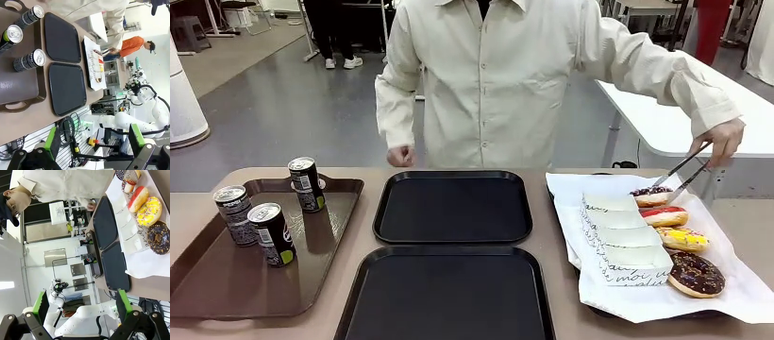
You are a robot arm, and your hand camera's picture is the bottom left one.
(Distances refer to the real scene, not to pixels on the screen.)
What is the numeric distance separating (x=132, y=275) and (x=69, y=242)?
342.6cm

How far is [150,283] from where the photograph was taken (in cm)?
42.5

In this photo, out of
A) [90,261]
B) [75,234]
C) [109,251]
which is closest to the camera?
[109,251]

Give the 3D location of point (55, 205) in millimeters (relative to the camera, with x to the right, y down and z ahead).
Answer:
(-735, -1258, 3058)

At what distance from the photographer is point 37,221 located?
3716 mm

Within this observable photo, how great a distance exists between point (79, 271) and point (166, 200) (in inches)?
136.99

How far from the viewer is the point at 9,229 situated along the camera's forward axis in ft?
10.16

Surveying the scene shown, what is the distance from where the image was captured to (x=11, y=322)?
0.264 ft

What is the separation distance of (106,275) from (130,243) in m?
0.49

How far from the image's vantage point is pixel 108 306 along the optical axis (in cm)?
104.5

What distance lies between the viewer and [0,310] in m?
1.70

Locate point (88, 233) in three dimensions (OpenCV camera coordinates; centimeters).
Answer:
(3.2, -20.0, 116.5)

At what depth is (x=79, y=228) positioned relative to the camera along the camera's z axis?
10.241 ft

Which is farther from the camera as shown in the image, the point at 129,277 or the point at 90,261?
the point at 90,261

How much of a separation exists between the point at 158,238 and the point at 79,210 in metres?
3.02

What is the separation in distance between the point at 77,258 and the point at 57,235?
943 mm

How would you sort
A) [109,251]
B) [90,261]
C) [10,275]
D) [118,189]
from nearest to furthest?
[118,189]
[109,251]
[90,261]
[10,275]

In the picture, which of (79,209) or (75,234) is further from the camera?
(75,234)

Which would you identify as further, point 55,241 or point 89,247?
point 55,241

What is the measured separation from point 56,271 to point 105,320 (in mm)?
1987

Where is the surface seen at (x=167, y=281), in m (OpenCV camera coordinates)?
(0.257, 0.080, 0.336)

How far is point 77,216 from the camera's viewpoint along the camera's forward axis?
3.06 metres

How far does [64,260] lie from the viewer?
12.055 ft
